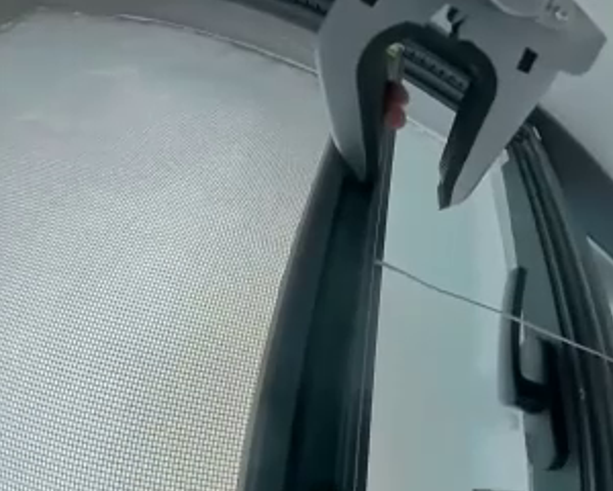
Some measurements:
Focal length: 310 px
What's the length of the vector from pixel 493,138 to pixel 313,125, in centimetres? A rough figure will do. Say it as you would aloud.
Twenty-five centimetres
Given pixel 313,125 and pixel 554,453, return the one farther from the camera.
Pixel 313,125
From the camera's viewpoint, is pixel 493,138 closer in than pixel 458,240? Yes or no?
Yes
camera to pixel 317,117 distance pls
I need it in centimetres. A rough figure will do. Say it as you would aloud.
Thirty-seven centimetres
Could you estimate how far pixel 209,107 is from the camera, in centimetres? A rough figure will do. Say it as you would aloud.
Thirty-four centimetres
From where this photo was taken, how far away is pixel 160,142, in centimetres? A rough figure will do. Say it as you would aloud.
Twenty-nine centimetres
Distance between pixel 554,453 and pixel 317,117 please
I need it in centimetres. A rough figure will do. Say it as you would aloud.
Forty-two centimetres
